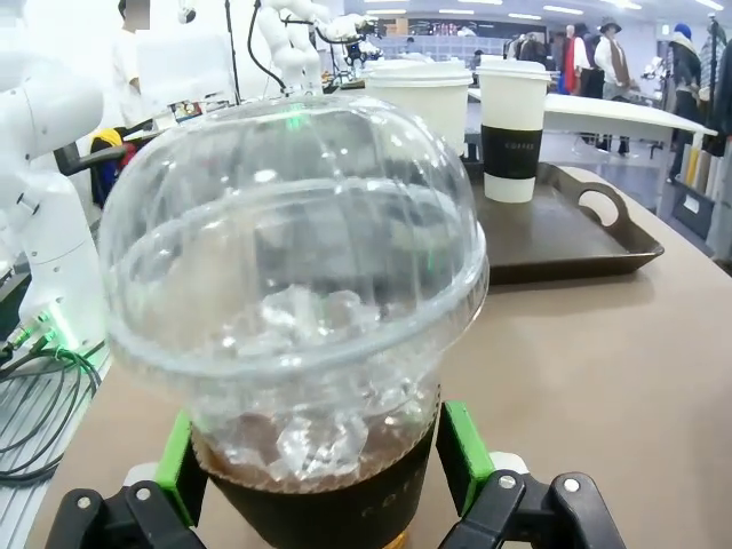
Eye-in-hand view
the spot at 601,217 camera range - 43.7 cm
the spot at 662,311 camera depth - 28.6 cm
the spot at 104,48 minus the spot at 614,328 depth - 159.6 cm
